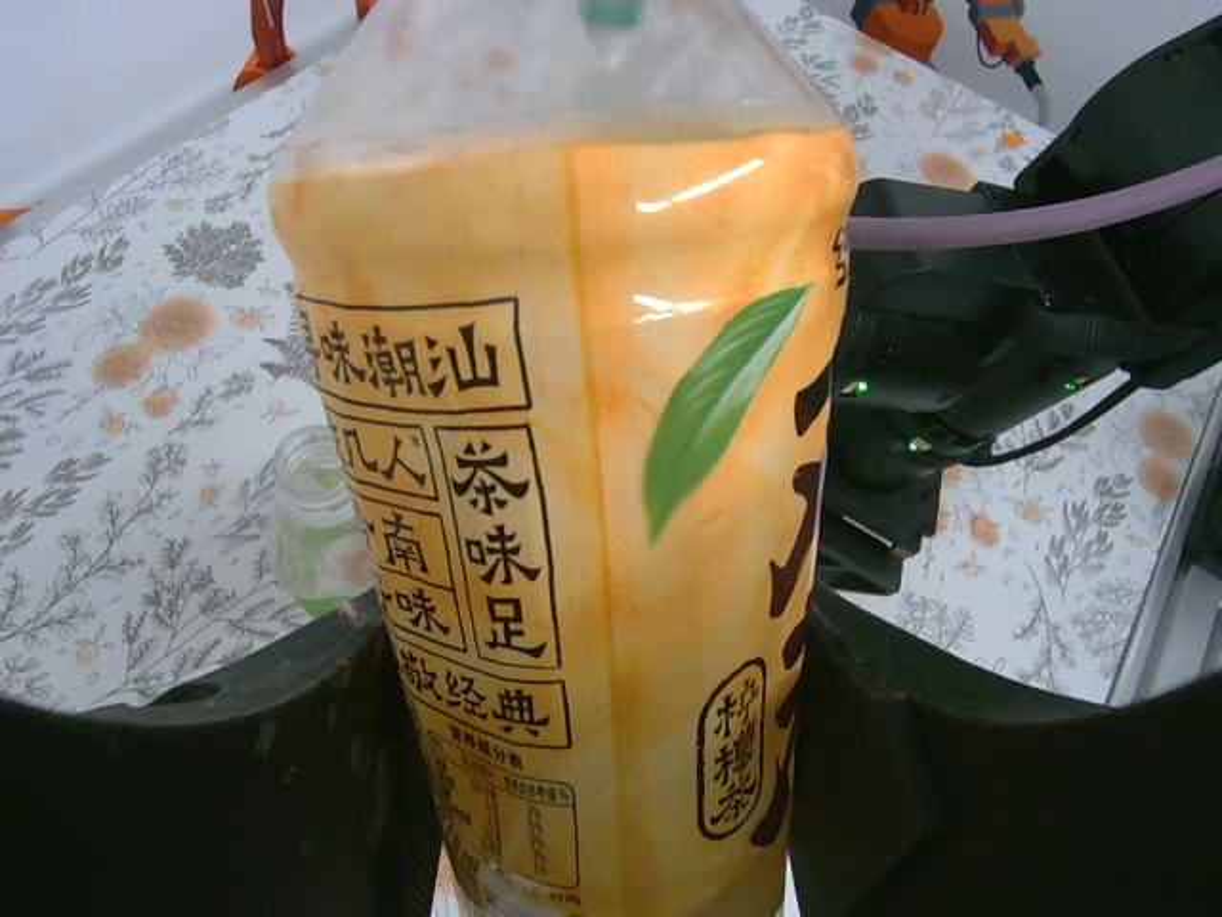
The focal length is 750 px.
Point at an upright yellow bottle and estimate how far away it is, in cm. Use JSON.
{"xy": [571, 421], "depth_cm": 7.2}
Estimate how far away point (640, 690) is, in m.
0.09
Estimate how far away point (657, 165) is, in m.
0.06
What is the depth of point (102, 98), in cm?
51.8
